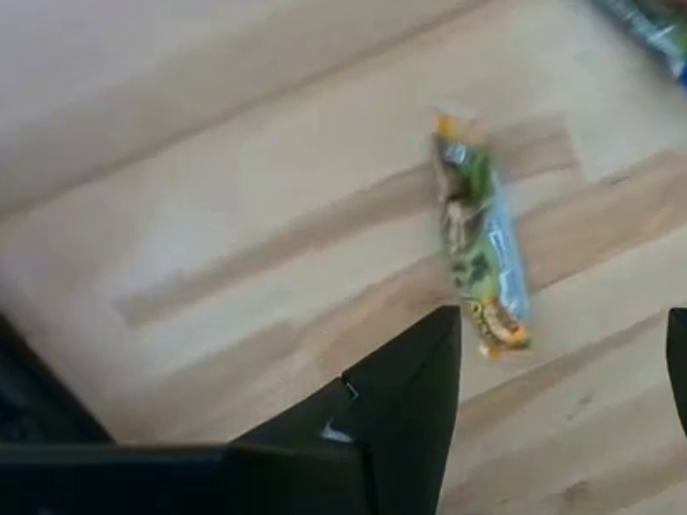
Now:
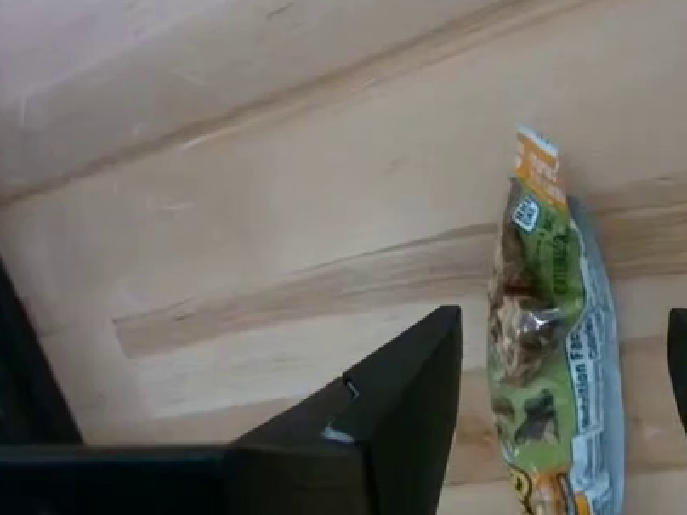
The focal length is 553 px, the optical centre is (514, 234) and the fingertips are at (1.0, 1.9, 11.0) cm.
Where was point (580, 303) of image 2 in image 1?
[493, 198]
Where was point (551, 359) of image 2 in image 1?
[479, 234]
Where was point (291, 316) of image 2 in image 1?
[277, 260]
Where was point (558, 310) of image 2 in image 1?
[483, 203]
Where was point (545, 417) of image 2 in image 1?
[483, 266]
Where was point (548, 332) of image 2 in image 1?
[478, 218]
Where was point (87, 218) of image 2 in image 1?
[71, 225]
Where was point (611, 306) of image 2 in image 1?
[504, 198]
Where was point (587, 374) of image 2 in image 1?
[499, 239]
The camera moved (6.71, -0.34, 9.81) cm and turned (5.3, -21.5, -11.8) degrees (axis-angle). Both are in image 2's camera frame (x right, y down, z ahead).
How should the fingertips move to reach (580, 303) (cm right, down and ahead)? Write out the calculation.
Match in image 1: (493, 198)
Lens distortion: small
Without the rotation = (493, 198) rotated by (-5.3, 21.5, 11.8) degrees = (709, 268)
Parallax in x = 709 - 580 = 129 px
Pixels from centre = 709 - 514 = 195 px
Depth = (focal length * move right - pixels from centre * move ahead) / parallax = (553 * 6.71 - 195 * 9.81) / 129 = (3710.63 - 1912.95) / 129 = 1797.68 / 129 = 13.9 cm
Right of the camera = (x - centre x) * depth / focal length = (580 - 514) * 13.9 / 553 = 1.7 cm
Down from the camera = (y - centre y) * depth / focal length = (303 - 234) * 13.9 / 553 = 1.7 cm
Offset = (right, down, depth) - fingertips = (1.7, 1.7, 13.9) - (1.0, 1.9, 11.0) = (0.7, -0.2, 2.9) cm
If I closed now, would that point be between the fingertips? no
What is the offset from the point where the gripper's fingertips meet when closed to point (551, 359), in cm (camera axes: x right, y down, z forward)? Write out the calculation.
Match in image 1: (479, 234)
Lens distortion: small
Without the rotation = (479, 234) rotated by (-5.3, 21.5, 11.8) degrees = (687, 302)
Parallax in x = 687 - 551 = 136 px
Pixels from centre = 687 - 514 = 173 px
Depth = (focal length * move right - pixels from centre * move ahead) / parallax = (553 * 6.71 - 173 * 9.81) / 136 = (3710.63 - 1697.13) / 136 = 2013.5 / 136 = 14.8 cm
Right of the camera = (x - centre x) * depth / focal length = (551 - 514) * 14.8 / 553 = 1.0 cm
Down from the camera = (y - centre y) * depth / focal length = (359 - 234) * 14.8 / 553 = 3.3 cm
Offset = (right, down, depth) - fingertips = (1.0, 3.3, 14.8) - (1.0, 1.9, 11.0) = (0.0, 1.4, 3.8) cm
If I closed now, would that point be between the fingertips? no
